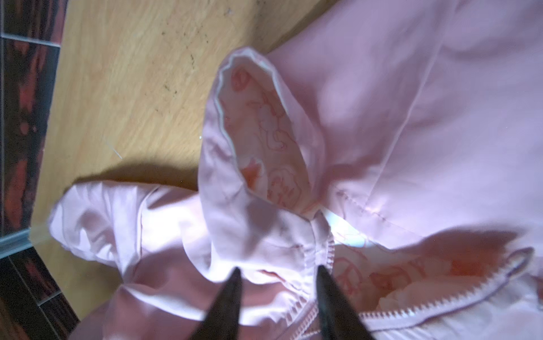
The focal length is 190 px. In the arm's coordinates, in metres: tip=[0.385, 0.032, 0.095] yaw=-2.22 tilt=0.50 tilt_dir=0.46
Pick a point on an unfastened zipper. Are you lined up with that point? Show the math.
Unfastened zipper: at (458, 299)
Spot straight below the gripper: (274, 276)
Error right in the picture ≈ 0.084 m
Error up in the picture ≈ -0.010 m
Picture right, in the arm's axes = (cos(yaw), sin(yaw)) = (cos(-2.22), sin(-2.22)) = (-0.605, -0.797)
Picture up, in the arm's axes = (-sin(yaw), cos(yaw)) = (0.797, -0.605)
Move = error right × picture right + error up × picture up = 0.084 × (-0.605, -0.797) + (-0.010) × (0.797, -0.605) = (-0.059, -0.061) m
Target = tip + move = (0.385, 0.032) + (-0.059, -0.061) = (0.326, -0.029) m
Distance to move = √((-0.059)² + (-0.061)²) = 0.085 m
Lined up (within 0.02 m)? 0.085 ≥ 0.02, so no
